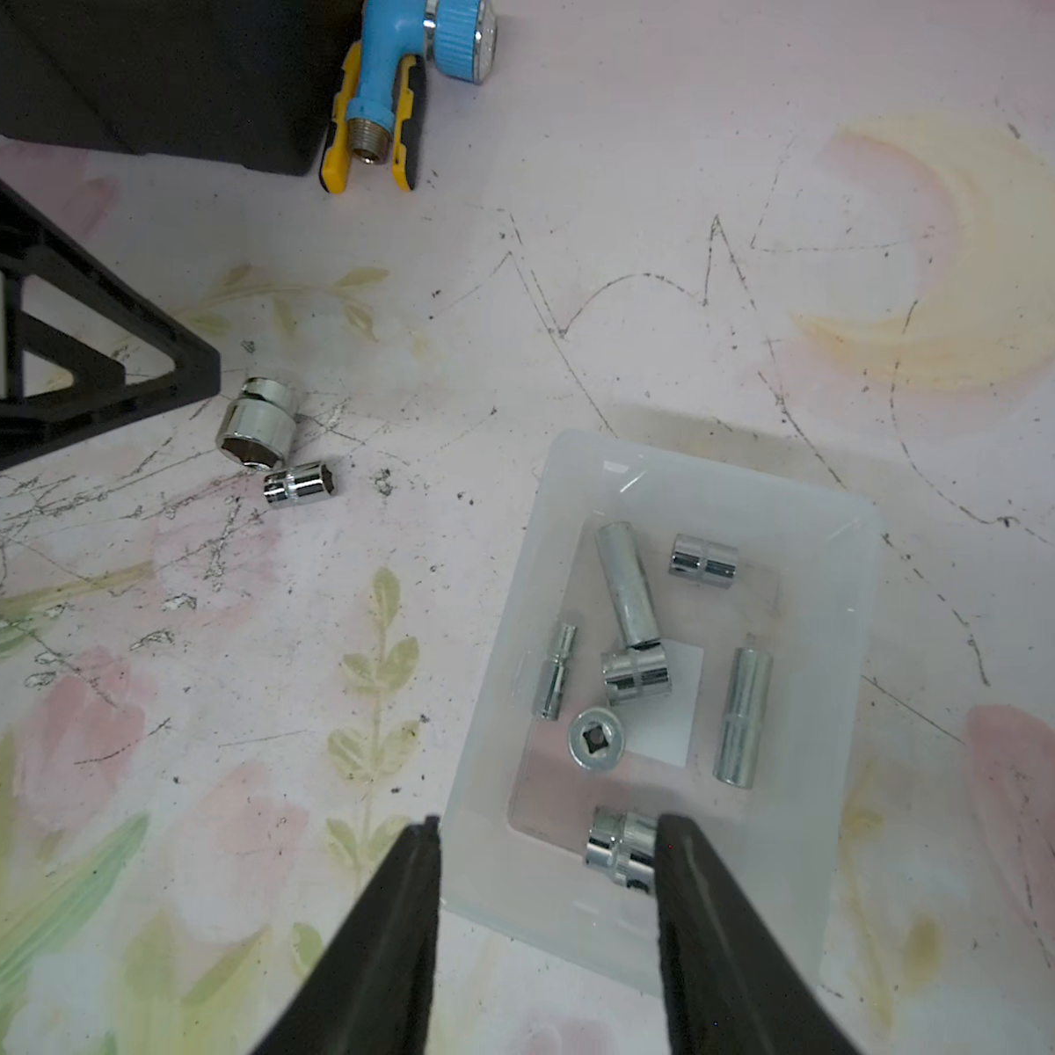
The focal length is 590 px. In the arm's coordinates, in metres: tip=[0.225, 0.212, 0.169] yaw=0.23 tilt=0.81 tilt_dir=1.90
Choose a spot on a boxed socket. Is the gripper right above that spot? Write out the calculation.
Boxed socket: at (618, 844)
Going straight down, the gripper lands at: (583, 785)
Error right in the image ~ 0.014 m
Error up in the image ~ -0.020 m
Image right, in the arm's axes = (cos(yaw), sin(yaw)) = (cos(0.23), sin(0.23)) = (0.974, 0.228)
Image up, in the arm's axes = (-sin(yaw), cos(yaw)) = (-0.228, 0.974)
Move = error right * image right + error up * image up = 0.014 * (0.974, 0.228) + (-0.020) * (-0.228, 0.974) = (0.018, -0.016) m
New position = tip + move = (0.225, 0.212) + (0.018, -0.016) = (0.243, 0.196) m
Length of the move = sqrt(0.018**2 + (-0.016)**2) = 0.024 m
Lined up (within 0.02 m)? 0.024 >= 0.02, so no
